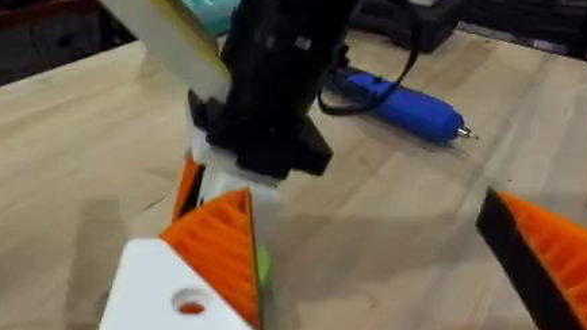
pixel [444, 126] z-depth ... 55 centimeters.
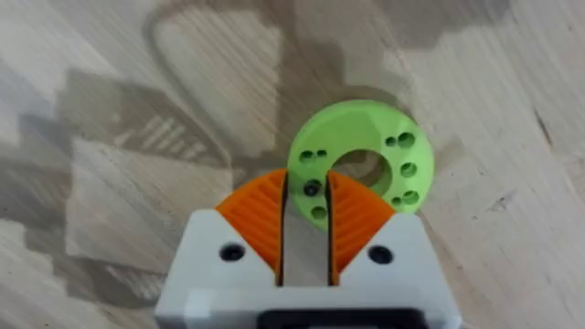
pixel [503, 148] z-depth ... 21 centimeters.
